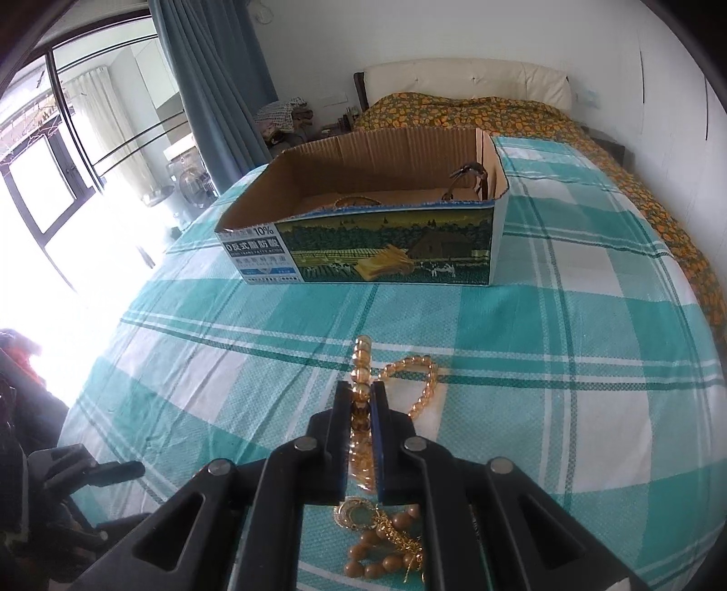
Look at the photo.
Behind the point at (593, 319), at a greater camera distance, sits the point at (405, 96), by 138 centimetres.
The camera is separated from the point at (305, 398) by 20 centimetres.
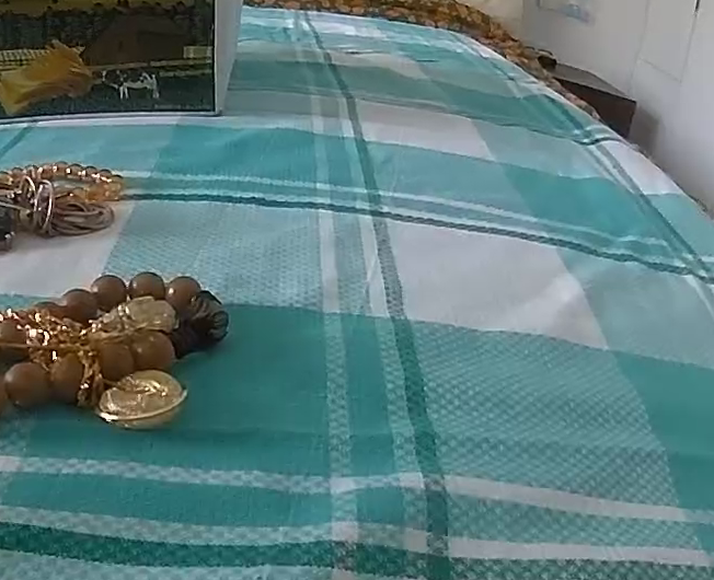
Behind the point at (478, 491), at a greater camera distance, sits the point at (217, 14), by 16 centimetres.
The camera is separated from the point at (191, 211) by 26 centimetres.
